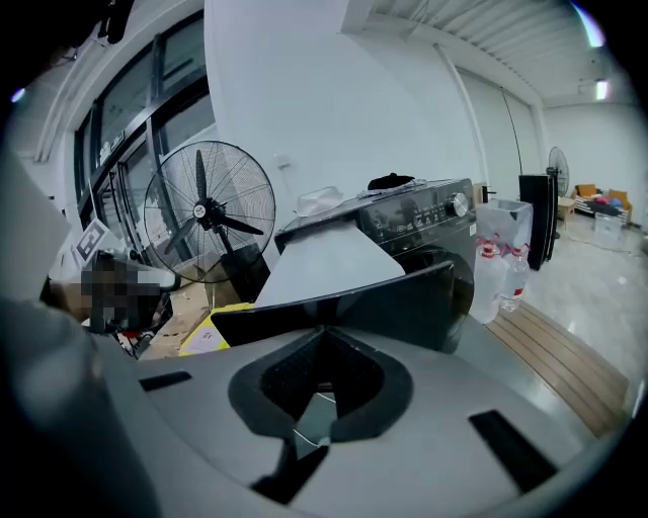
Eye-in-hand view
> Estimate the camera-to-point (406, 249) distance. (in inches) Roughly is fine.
14 inches.
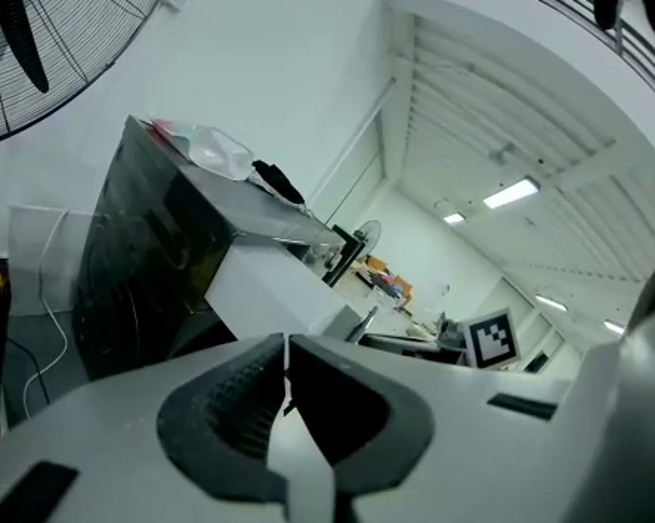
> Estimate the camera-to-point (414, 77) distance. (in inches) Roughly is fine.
76 inches.
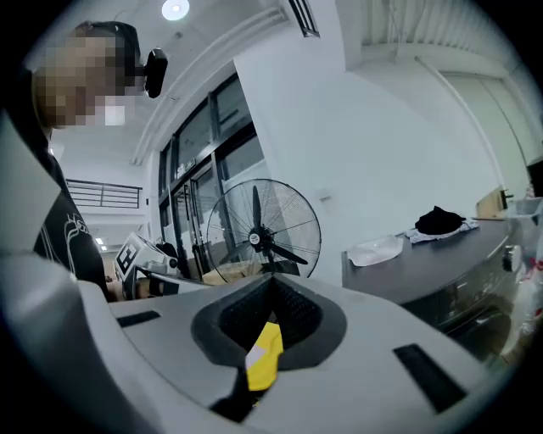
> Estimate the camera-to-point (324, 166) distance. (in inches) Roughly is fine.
38 inches.
